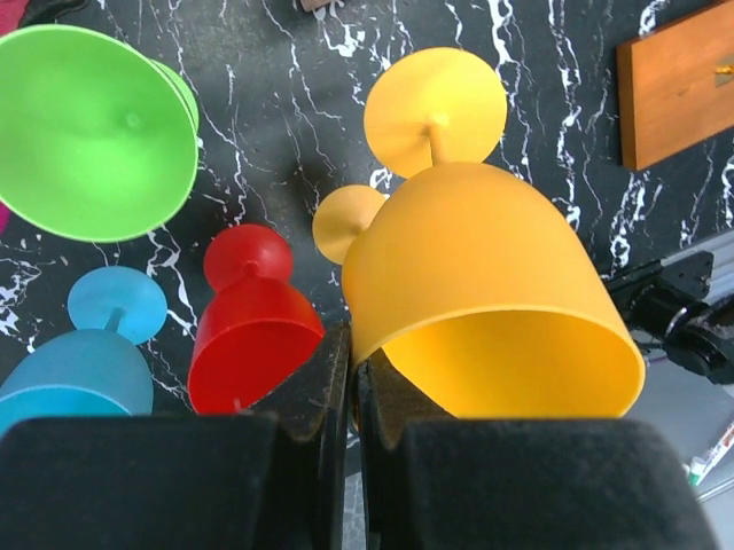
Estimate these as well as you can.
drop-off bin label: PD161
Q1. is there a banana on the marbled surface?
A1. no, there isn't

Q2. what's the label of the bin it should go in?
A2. PD161

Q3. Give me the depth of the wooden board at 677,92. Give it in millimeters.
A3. 418 mm.

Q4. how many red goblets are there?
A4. just one

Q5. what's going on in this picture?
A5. a gripper is over a dark marbled surface with colorful plastic goblets on it, plus a piece of wood off to the side.

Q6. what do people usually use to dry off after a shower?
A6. a towel

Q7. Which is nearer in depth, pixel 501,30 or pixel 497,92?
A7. Pixel 497,92.

